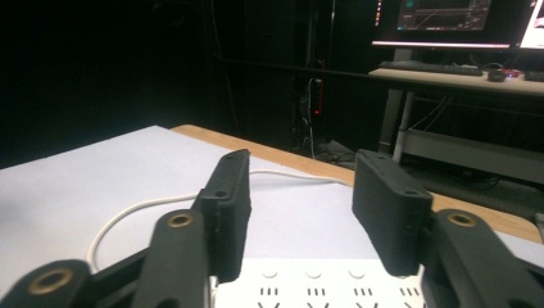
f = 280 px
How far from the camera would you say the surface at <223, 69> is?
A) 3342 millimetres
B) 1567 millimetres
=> B
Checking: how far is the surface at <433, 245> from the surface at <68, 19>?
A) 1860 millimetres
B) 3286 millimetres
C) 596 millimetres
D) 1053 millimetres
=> D
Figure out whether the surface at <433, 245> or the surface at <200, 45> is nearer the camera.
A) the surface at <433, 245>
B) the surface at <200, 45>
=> A
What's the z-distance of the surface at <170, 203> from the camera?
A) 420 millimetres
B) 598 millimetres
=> A
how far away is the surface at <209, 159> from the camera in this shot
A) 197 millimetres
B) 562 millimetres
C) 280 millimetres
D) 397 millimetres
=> B
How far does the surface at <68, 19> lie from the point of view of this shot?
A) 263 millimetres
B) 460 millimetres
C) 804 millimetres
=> C
